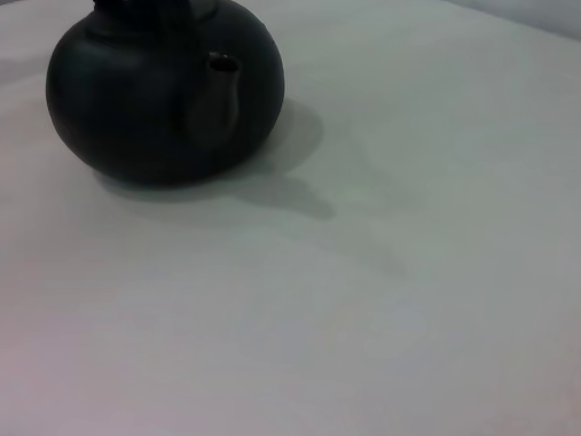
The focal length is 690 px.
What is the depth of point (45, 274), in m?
0.336
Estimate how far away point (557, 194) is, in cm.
34.5
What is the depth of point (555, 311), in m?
0.278
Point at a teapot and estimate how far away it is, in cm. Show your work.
Position in the image: (159, 102)
Opposite edges: (80, 20), (283, 73)
Size in the image = √((283 - 80)² + (73 - 20)²) = 210 px
True size ≈ 11.3 cm
Depth = focal length × true size / size in the image = 690 × 11.3 / 210 = 37.1 cm
